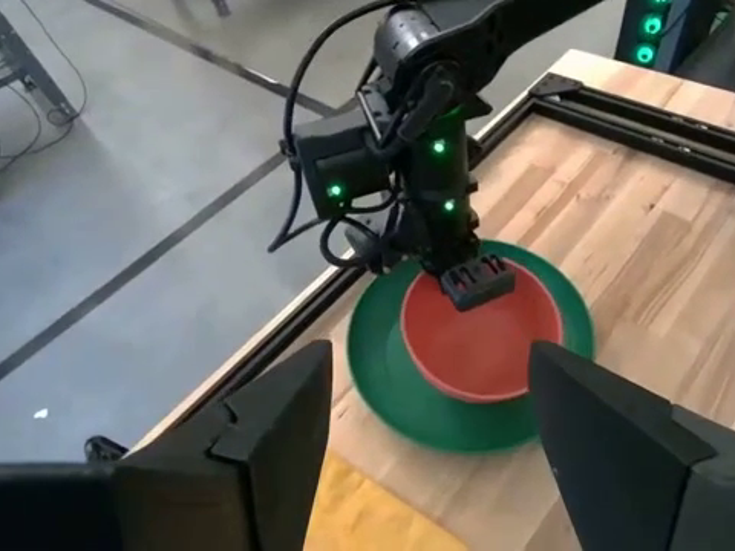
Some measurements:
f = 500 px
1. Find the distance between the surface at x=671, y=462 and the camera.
~5.9 cm
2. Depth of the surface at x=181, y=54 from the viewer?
~302.7 cm
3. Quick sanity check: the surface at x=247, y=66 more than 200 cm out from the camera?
yes
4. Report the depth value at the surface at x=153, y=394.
~169.7 cm
